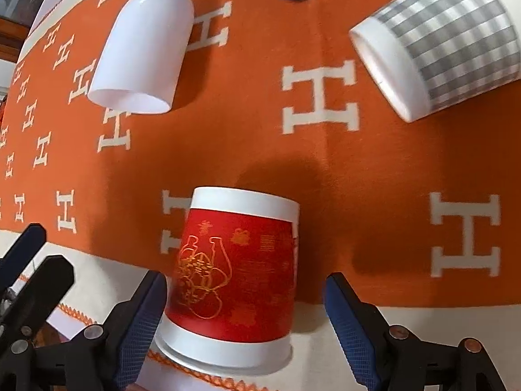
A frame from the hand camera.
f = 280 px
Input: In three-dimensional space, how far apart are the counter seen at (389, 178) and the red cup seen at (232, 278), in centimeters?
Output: around 9.8 cm
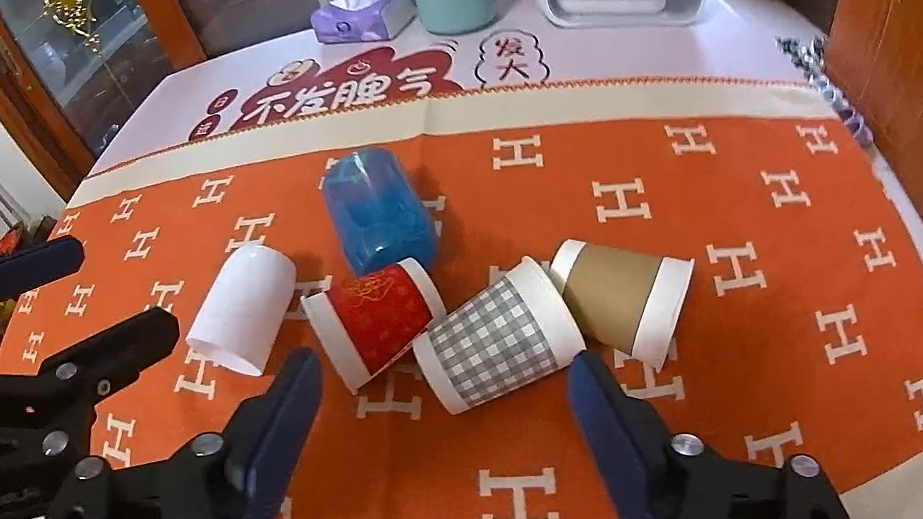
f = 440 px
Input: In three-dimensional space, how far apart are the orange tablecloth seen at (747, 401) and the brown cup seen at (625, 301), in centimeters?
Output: around 12.6 cm
